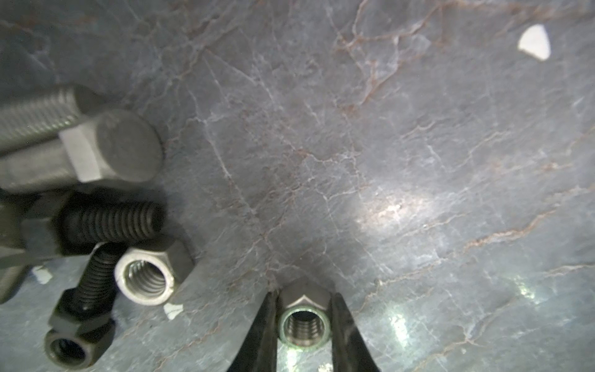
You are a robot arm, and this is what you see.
1. Looking at this image, is the silver nut at (139, 272) too wide for a gripper whose fingers open to 0.5 in? (yes/no)
Yes
2. Answer down or up: on screen, which way is the silver nut at (139, 272) from the black nut at (75, 352)?
up
3. answer left or right: which way must the silver nut at (139, 272) move to be horizontally centred in the image?
right
4. Toward which side of the image, left or right, must the black nut at (75, 352) move to be horizontally centred?
right
